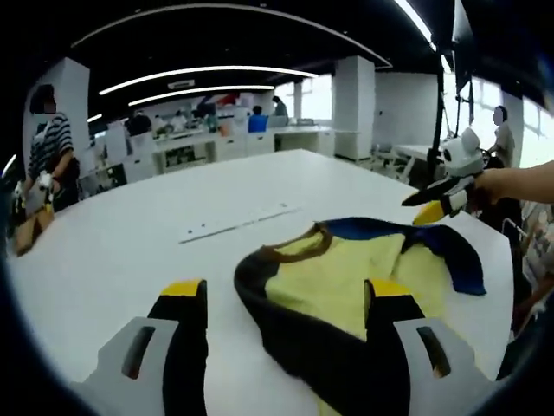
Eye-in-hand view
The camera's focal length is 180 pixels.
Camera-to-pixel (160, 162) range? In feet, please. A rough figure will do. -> Around 7 ft
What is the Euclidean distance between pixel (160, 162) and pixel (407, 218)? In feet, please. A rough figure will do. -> Around 9 ft
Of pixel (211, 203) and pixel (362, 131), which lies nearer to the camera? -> Pixel (211, 203)
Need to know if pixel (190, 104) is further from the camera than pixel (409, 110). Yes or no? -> Yes
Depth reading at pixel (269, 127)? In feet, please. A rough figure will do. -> Around 11 ft
